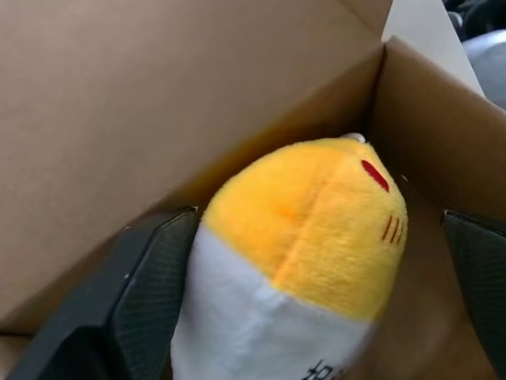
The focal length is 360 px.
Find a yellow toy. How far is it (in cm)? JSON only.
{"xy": [299, 241], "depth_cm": 8.0}
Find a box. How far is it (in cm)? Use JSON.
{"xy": [148, 85], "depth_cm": 9.6}
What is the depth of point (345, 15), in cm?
11.3
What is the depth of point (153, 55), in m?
0.099
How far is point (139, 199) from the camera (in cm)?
8.8
